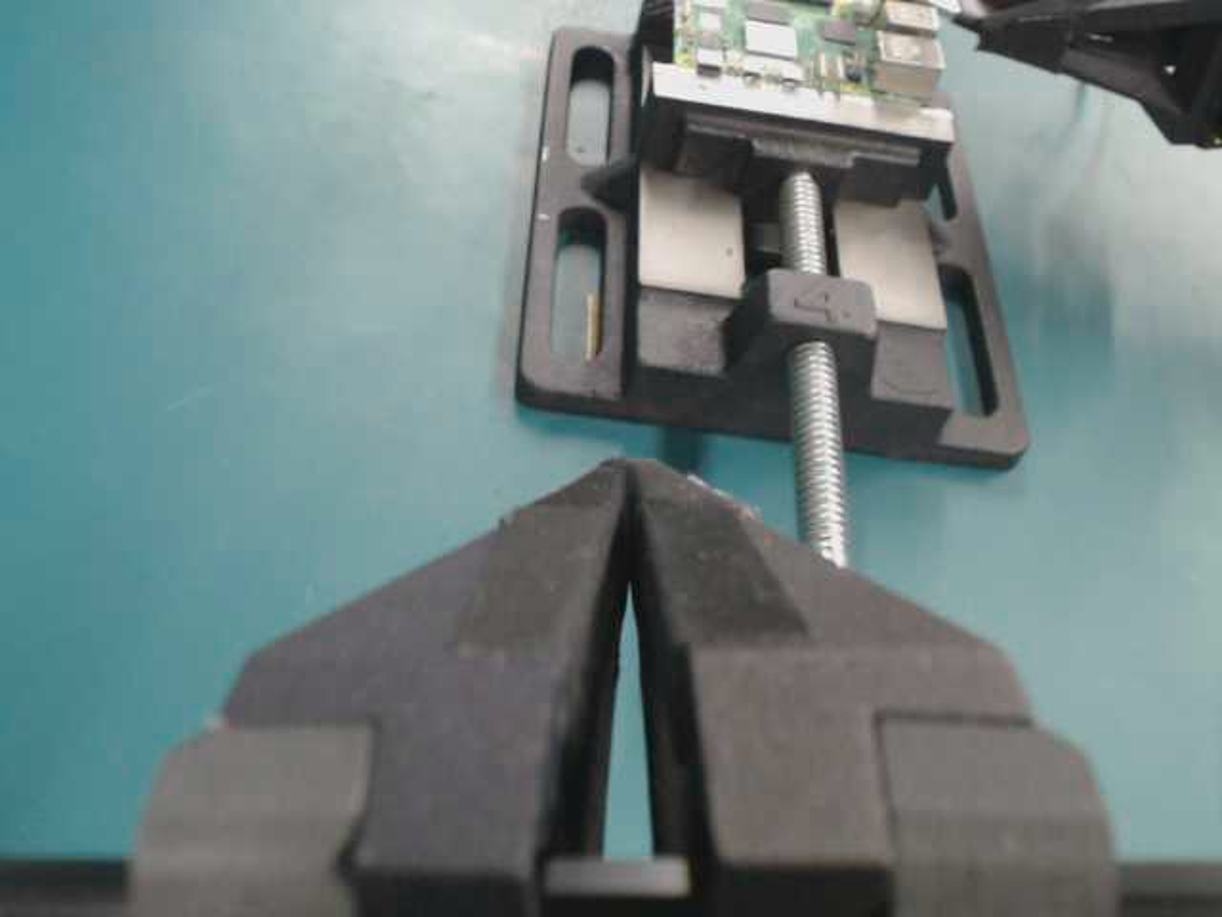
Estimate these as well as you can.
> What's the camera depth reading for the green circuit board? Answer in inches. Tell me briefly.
The range from the camera to the green circuit board is 16.6 inches.
